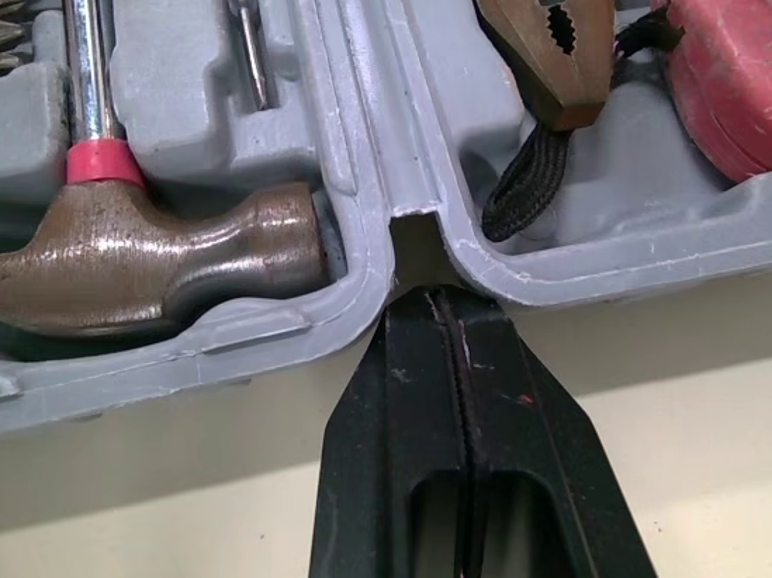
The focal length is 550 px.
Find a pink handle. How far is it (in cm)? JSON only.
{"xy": [97, 159], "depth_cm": 9.3}
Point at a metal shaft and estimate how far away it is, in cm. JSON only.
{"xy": [89, 23], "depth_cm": 10.4}
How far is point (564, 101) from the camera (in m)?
0.094
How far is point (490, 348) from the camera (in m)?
0.074
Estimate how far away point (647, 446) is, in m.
0.092
